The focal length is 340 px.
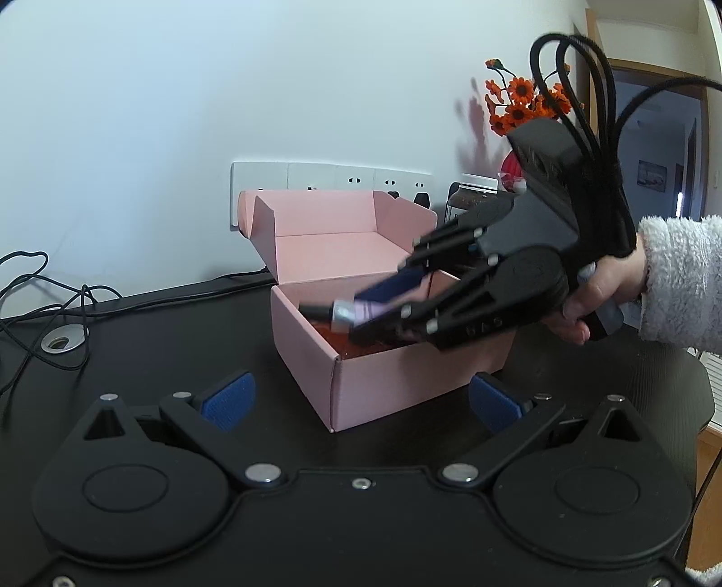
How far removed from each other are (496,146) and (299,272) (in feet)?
2.550

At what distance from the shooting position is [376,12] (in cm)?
45.6

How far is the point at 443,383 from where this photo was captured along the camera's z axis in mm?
238

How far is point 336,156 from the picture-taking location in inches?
20.33

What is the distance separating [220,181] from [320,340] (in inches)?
12.79

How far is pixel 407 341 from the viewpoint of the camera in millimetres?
213

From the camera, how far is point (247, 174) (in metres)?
0.428

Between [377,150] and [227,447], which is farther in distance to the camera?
[377,150]

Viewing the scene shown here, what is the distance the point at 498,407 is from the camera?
10.1 centimetres

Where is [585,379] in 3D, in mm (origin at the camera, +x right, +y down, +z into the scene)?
(218, 82, 270)

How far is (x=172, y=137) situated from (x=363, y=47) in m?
0.359

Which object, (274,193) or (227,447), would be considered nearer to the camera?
(227,447)

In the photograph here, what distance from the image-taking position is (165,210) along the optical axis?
14.59 inches

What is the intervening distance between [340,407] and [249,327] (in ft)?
0.541

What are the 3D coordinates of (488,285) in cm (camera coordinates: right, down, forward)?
(7.2, -0.5, 18.2)

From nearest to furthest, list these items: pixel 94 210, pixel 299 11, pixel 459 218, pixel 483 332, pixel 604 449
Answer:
pixel 604 449 → pixel 483 332 → pixel 459 218 → pixel 94 210 → pixel 299 11

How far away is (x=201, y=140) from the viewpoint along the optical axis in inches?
14.64
